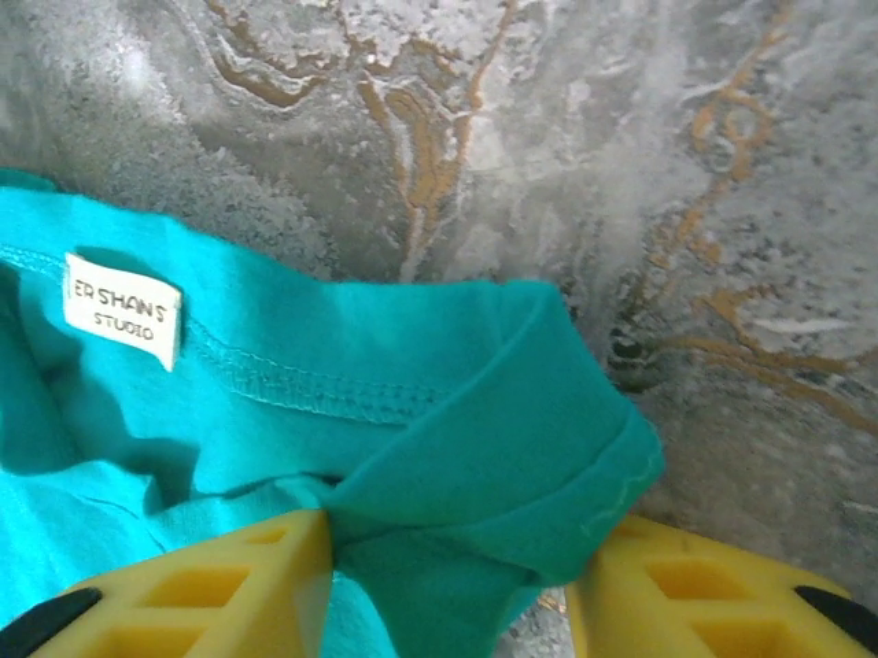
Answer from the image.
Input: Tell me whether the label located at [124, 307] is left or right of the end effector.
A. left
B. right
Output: A
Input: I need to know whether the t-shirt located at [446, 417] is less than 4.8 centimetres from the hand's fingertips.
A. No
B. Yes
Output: B
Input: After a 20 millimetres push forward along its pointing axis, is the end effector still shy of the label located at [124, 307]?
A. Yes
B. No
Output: A
